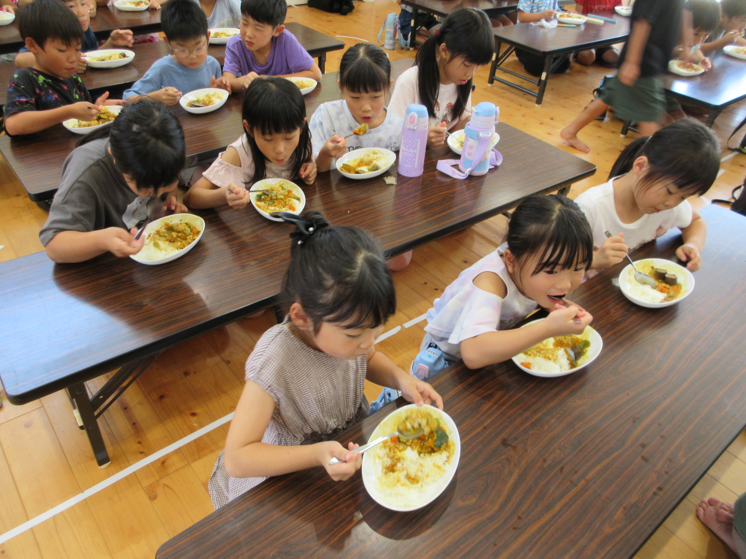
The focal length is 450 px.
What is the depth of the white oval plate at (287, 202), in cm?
171.3
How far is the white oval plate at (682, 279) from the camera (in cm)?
140.7
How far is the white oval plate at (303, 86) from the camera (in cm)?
264.1
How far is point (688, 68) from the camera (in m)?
3.664
